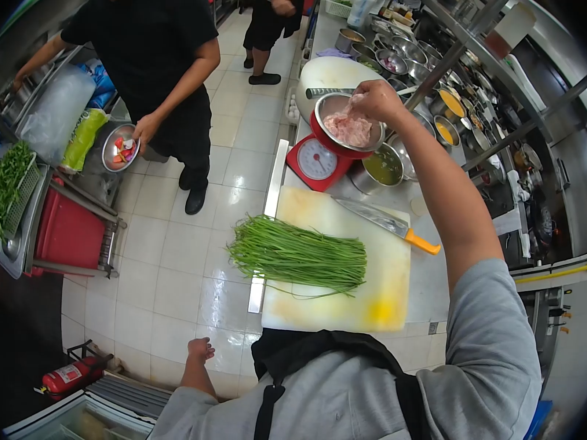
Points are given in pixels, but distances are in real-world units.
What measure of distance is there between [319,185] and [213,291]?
99.9 centimetres

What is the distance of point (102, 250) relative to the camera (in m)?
1.122

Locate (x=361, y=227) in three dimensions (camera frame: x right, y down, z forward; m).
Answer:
(0.176, 0.020, 0.566)

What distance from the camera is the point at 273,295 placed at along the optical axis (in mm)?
480

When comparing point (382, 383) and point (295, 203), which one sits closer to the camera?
point (382, 383)

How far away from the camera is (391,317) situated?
1.687 ft

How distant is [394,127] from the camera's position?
328 millimetres

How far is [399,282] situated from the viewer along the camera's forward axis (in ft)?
1.787

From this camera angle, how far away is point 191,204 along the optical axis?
1.287 meters

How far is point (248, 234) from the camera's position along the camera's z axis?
1.601 ft

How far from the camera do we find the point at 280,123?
160.8 cm

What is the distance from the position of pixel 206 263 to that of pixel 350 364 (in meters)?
1.162

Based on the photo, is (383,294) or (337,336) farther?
(383,294)

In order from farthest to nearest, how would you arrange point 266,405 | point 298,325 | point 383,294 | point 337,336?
point 383,294 → point 298,325 → point 337,336 → point 266,405

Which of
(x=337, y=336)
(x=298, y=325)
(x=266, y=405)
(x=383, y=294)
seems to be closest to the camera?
(x=266, y=405)

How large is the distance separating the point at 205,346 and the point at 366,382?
1.707 ft

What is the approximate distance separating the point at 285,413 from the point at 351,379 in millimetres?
109

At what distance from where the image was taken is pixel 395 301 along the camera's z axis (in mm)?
529

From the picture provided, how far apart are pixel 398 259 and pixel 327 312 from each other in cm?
24.0

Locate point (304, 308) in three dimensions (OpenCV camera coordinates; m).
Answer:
(0.025, 0.200, 0.485)

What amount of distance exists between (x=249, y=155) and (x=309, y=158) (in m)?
1.067

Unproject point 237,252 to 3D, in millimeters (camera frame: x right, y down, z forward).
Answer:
(-127, 74, 502)
